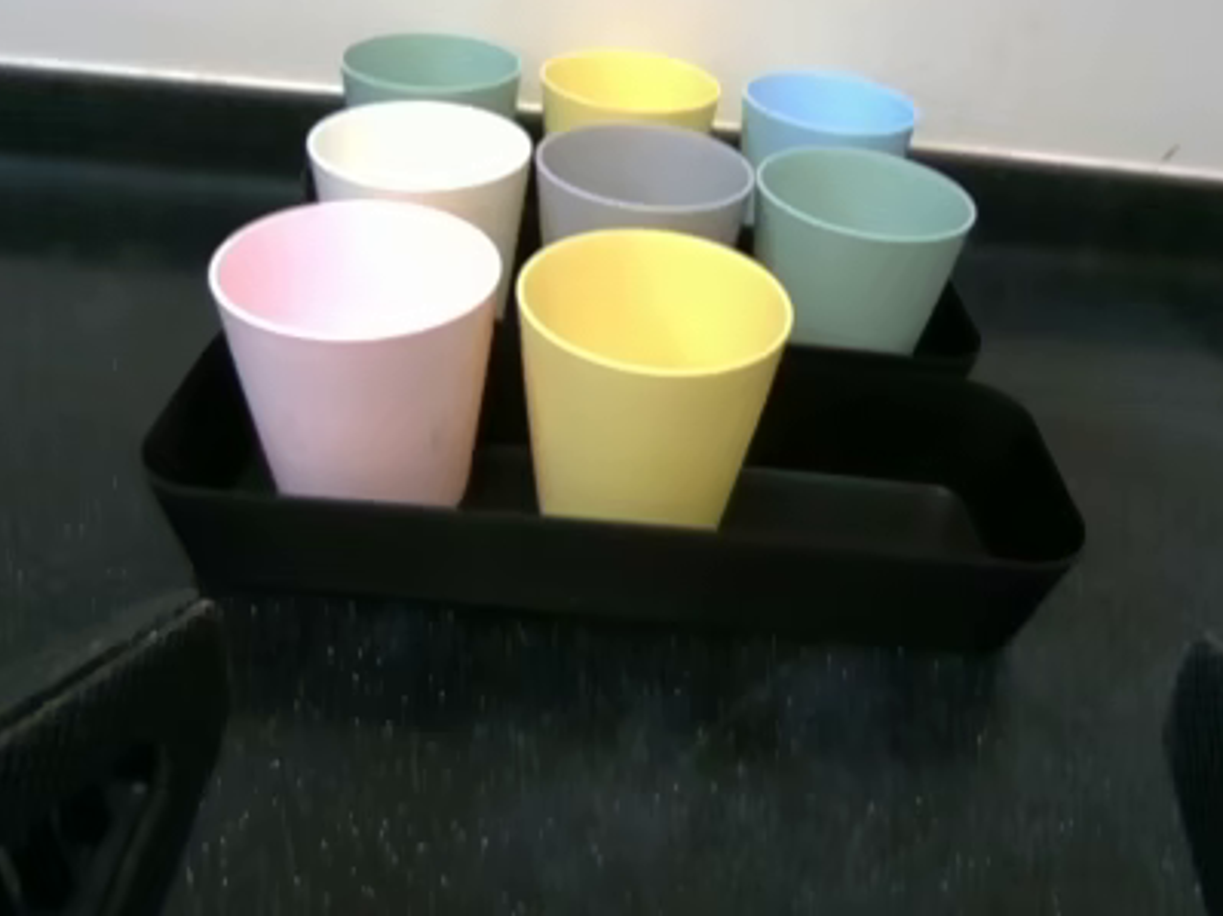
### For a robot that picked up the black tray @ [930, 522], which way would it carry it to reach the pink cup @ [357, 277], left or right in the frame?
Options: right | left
left

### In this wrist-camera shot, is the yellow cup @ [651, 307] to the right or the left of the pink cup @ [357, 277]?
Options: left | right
right

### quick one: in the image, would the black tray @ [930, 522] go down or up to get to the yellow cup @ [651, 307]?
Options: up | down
up

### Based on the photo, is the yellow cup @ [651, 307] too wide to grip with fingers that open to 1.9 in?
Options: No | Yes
Yes

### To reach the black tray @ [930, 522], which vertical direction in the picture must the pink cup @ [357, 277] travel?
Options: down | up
down

